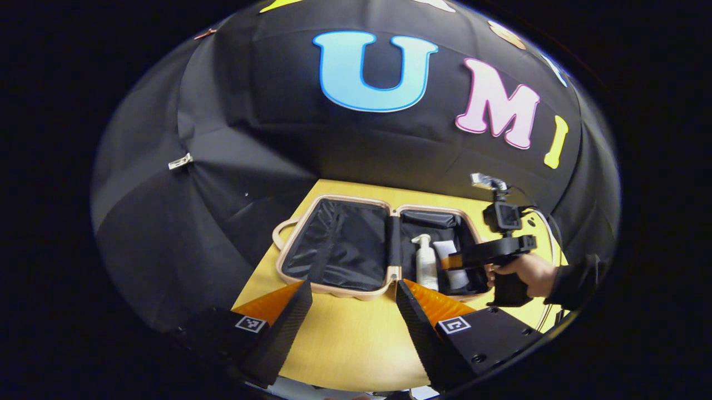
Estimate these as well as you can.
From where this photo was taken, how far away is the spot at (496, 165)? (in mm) 480 millimetres
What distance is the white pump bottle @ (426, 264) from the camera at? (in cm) 37.1 centimetres
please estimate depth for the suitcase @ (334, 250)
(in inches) 16.2 inches
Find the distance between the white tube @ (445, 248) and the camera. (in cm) 41.2 centimetres
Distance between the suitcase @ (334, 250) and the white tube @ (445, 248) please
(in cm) 28.7 centimetres
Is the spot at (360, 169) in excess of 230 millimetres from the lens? Yes
